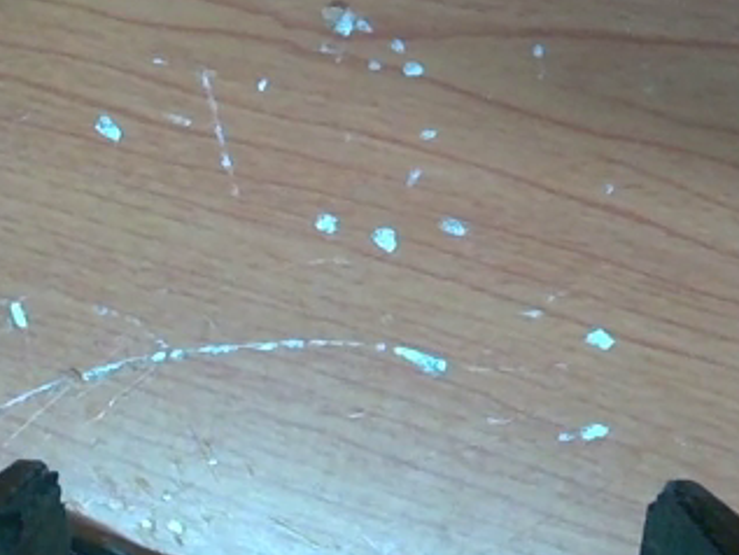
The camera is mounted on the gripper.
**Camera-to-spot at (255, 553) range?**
about 19.6 centimetres

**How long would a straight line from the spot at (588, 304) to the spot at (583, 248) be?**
about 1.1 centimetres

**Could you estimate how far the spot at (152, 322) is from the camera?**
about 19.5 centimetres

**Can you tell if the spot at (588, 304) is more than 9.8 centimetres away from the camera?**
yep

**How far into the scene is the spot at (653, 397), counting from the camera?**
about 17.4 centimetres

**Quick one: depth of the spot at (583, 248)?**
about 17.4 centimetres

